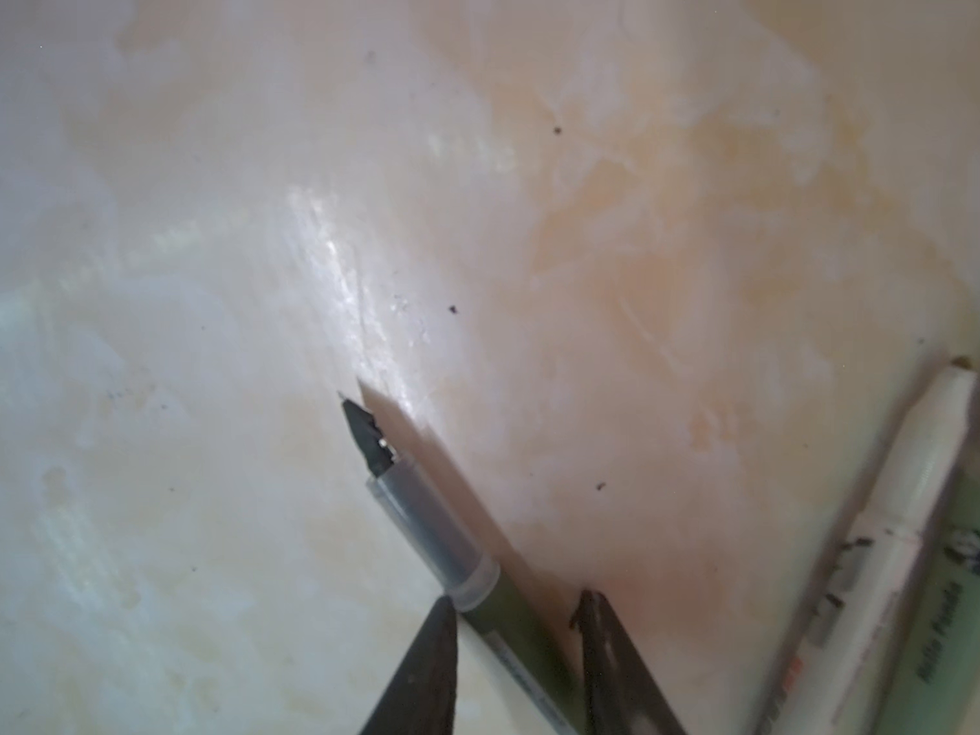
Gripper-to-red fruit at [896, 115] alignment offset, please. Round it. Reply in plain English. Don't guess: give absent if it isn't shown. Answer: absent
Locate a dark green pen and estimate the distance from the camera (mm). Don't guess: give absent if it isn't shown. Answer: [428, 531], 86 mm
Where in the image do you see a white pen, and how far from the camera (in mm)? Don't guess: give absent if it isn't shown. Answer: [898, 512], 78 mm
